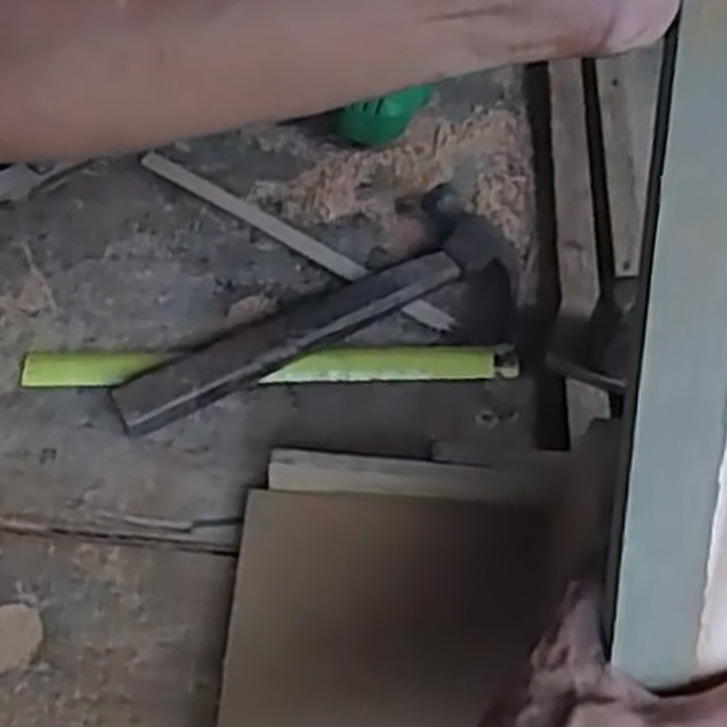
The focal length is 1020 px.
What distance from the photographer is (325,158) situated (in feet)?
2.342

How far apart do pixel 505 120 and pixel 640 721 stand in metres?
0.460

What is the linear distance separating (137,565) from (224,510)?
0.183ft

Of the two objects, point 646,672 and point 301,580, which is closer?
point 646,672

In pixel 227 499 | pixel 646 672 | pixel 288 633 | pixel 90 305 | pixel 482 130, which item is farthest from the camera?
pixel 482 130

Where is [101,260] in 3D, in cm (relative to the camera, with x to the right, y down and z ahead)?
(-17.6, -6.9, 66.7)

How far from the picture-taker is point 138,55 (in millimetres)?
294

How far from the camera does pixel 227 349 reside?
0.609m

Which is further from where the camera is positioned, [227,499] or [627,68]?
[627,68]

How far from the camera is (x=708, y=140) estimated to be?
0.335 meters

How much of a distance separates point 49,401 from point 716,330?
0.403m

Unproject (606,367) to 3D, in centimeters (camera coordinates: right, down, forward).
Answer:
(13.7, 0.0, 59.9)

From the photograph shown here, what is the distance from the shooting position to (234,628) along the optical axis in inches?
21.00

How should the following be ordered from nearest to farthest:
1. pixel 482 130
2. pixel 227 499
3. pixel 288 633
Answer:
pixel 288 633
pixel 227 499
pixel 482 130

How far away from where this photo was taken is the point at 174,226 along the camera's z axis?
0.681 m

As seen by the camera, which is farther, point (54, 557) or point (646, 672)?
point (54, 557)

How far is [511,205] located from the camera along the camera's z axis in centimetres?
69.6

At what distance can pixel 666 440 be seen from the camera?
0.373 metres

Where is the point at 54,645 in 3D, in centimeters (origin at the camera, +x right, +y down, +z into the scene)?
(-16.2, 14.5, 54.2)

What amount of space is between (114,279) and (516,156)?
0.951 ft

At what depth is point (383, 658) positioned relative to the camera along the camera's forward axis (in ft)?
1.715

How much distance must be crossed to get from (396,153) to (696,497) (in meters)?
0.399

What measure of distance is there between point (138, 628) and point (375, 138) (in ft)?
1.159
